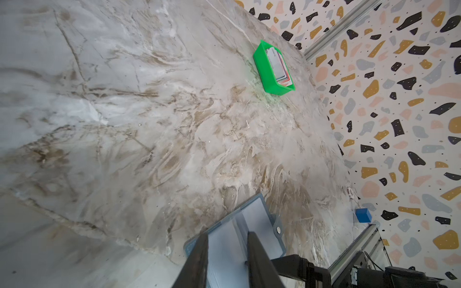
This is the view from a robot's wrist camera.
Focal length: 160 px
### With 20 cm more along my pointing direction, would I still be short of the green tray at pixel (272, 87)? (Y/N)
Y

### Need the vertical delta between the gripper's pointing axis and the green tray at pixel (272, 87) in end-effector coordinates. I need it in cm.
up by 3.4

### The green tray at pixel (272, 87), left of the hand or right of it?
right

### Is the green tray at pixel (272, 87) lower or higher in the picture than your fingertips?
higher

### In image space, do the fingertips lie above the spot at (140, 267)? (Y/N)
Y

